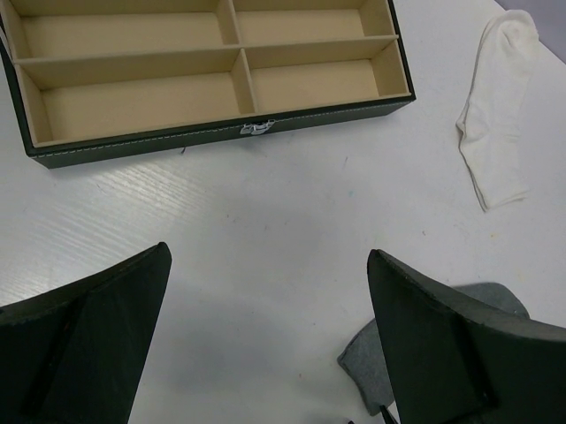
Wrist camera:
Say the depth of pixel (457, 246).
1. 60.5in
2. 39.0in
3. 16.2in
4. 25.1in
3
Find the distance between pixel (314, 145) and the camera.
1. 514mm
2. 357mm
2
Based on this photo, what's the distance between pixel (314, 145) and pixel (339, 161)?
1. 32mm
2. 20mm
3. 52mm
1
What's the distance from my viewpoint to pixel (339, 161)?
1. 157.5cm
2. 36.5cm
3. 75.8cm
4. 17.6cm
2
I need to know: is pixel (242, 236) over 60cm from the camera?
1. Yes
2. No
2
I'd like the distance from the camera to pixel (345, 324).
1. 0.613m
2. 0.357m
2
